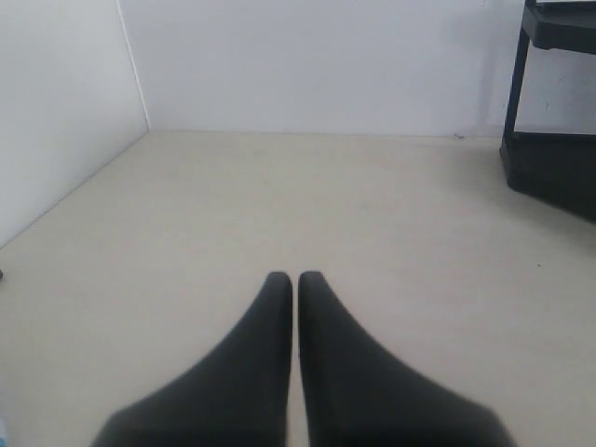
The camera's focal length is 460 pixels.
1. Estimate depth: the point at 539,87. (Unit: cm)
That's 61.1 centimetres.
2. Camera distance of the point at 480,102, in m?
Somewhere near 0.652 metres.
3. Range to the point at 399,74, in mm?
656 millimetres or so.
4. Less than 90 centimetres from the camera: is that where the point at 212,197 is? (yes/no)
Yes.
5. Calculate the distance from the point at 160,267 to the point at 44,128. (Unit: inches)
Roughly 10.8 inches.
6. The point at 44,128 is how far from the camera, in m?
The camera is 0.592 metres from the point at 44,128.
